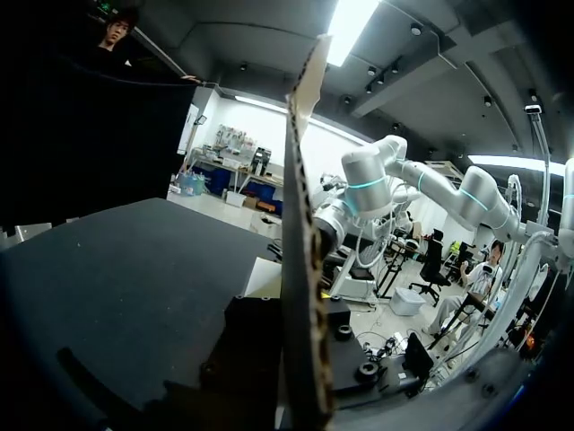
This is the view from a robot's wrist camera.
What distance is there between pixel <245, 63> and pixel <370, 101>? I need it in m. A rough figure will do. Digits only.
3.11
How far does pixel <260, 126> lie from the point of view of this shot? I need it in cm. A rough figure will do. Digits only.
463
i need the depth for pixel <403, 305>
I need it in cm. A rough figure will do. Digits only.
167
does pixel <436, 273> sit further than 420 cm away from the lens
no
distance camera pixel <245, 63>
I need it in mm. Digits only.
3544
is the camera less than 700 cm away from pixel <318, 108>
yes
